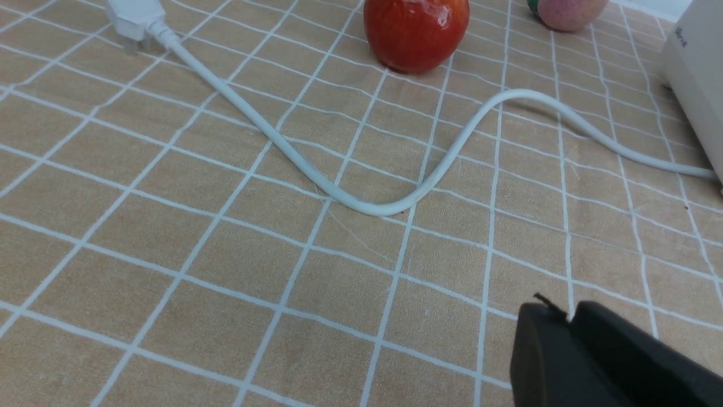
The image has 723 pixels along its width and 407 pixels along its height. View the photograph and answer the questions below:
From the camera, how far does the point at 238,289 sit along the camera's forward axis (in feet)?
0.778

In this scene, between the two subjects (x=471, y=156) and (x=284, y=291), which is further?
(x=471, y=156)

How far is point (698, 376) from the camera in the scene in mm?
84

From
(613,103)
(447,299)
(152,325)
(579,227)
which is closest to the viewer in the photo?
(152,325)

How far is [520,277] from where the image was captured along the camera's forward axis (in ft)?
0.944

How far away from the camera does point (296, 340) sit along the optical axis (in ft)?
0.744

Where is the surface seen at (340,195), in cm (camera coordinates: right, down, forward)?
(-1.4, -0.8, 28.8)

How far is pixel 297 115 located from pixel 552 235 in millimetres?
181

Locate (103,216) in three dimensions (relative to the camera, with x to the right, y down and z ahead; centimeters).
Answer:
(-12.5, 0.3, 24.6)

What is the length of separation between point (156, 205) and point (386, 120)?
170mm

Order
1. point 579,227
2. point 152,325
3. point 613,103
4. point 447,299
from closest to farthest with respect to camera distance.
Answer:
point 152,325 < point 447,299 < point 579,227 < point 613,103

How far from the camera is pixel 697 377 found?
0.273 ft

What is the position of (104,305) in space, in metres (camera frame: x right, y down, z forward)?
(-0.110, 0.040, 0.215)

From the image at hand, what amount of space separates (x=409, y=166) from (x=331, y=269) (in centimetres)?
10.5

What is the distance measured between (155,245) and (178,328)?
0.154 ft

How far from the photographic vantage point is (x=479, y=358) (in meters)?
0.245

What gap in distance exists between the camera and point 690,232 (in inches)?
14.46

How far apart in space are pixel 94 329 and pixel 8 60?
0.200 meters

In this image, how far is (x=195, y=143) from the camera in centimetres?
29.7

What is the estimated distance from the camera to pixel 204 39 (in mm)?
373

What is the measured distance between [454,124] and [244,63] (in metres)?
0.159

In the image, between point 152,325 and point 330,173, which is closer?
point 152,325

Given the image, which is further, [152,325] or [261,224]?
[261,224]
